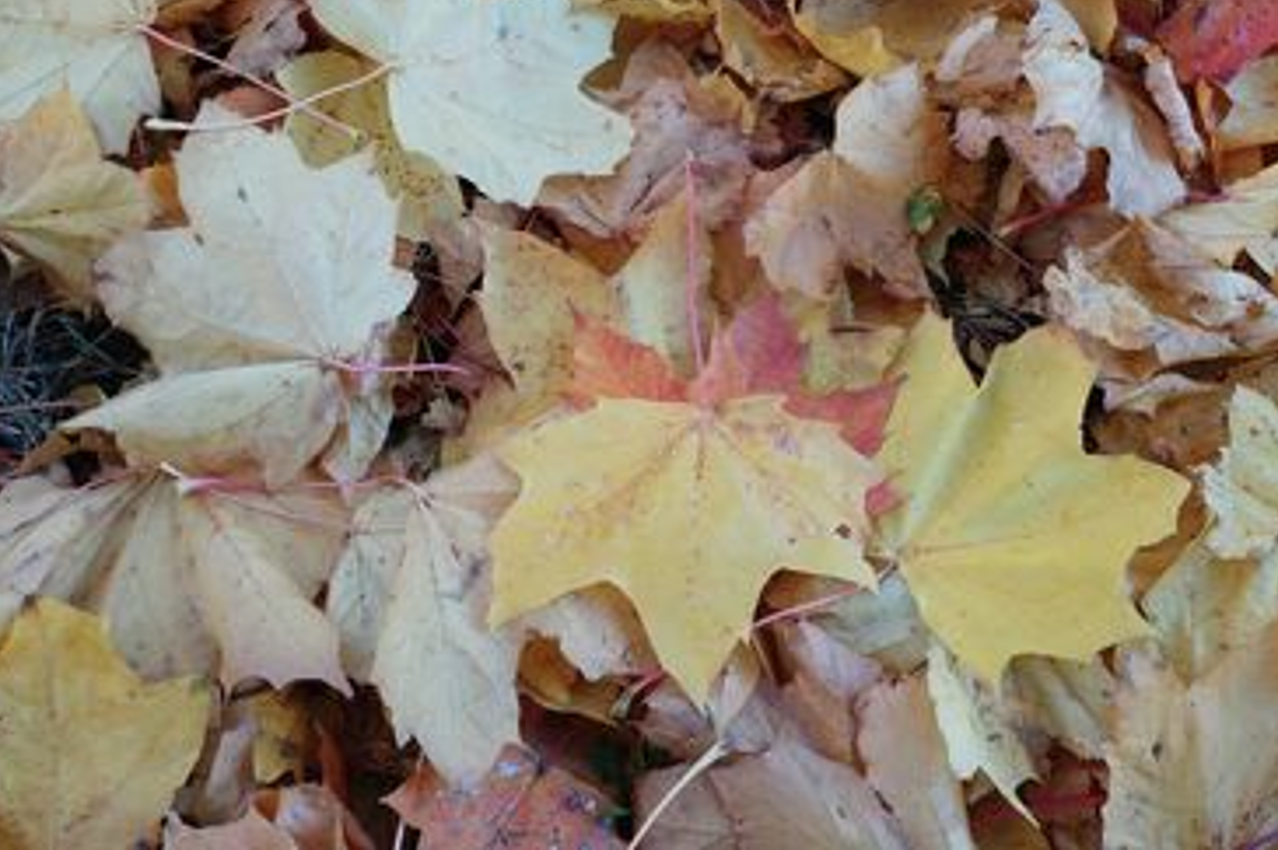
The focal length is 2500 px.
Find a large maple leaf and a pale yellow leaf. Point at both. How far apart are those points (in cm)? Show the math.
Large maple leaf: pixel (688, 487), depth ≈ 72.9 cm
Pale yellow leaf: pixel (173, 571), depth ≈ 74.6 cm
Offset across the image ≈ 15.7 cm
Depth offset = 74.6 − 72.9 = 1.7 cm
Total distance = √(offset across the image² + depth offset²) = √(15.7² + 1.7²) = 15.8 cm
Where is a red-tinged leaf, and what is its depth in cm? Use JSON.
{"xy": [730, 372], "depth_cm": 74.0}
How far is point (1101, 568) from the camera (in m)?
0.754
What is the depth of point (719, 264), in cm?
80.3
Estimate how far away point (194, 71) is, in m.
0.818
